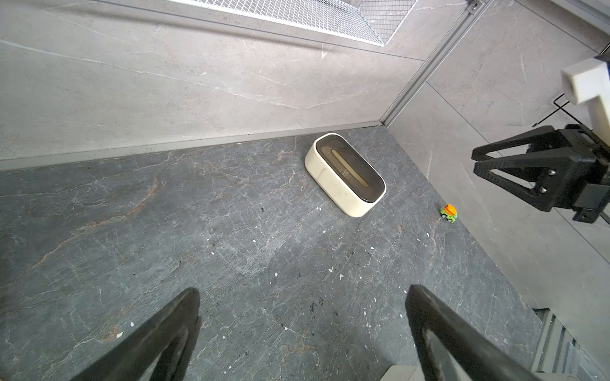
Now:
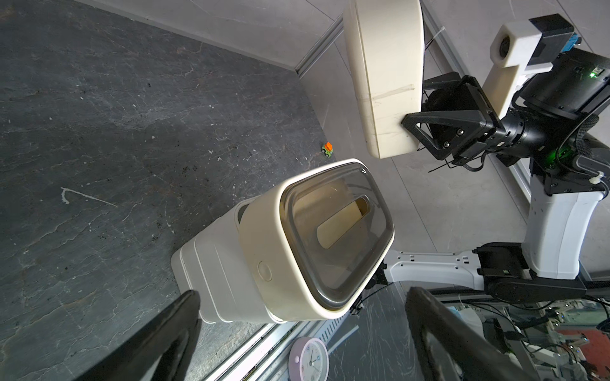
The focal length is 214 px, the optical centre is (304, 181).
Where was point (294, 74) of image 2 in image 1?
[382, 128]
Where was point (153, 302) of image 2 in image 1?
out of view
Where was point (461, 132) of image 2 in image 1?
moved
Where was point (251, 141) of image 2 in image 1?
[366, 237]
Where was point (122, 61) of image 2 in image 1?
[237, 193]
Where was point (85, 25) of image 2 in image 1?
[206, 169]
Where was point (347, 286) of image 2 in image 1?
moved
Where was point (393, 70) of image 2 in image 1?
out of view
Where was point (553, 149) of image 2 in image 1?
out of view
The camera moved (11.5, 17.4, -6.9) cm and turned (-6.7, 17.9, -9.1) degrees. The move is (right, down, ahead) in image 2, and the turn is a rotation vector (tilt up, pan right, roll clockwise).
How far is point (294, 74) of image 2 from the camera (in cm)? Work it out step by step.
Match in image 1: (382, 128)
Lens distortion: small, but non-square pixels can throw off triangulation
Depth ≈ 91.0 cm
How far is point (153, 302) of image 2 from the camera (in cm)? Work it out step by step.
Match in image 1: out of view, so can't triangulate
Depth ≈ 33.3 cm
